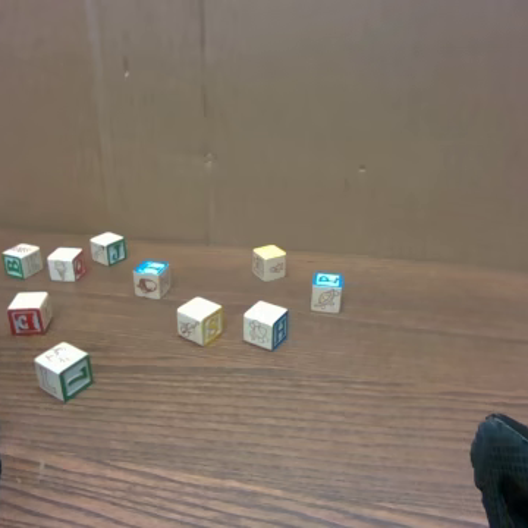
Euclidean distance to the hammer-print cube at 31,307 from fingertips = 40.2cm
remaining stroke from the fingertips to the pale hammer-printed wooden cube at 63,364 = 22.7cm
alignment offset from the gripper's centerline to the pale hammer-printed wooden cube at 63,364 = 14.2cm left, 15.2cm down
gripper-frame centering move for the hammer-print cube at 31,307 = 20.3cm left, 15.1cm down
